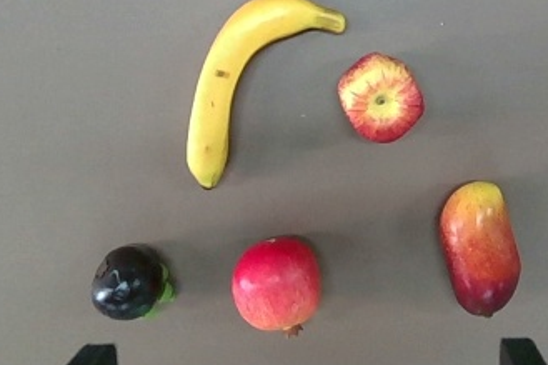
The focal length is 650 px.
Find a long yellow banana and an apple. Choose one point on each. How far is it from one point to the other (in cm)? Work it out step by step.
Long yellow banana: pixel (277, 15), depth ~ 52.7 cm
Apple: pixel (380, 99), depth ~ 51.2 cm
Offset in the image plane ~ 10.8 cm
Depth offset = 52.7 - 51.2 = 1.5 cm
Total distance = sqrt(offset in the image plane**2 + depth offset**2) = sqrt(10.8**2 + 1.5**2) = 10.9 cm
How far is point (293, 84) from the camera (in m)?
0.569
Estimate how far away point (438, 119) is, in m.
0.578
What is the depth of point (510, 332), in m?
0.620
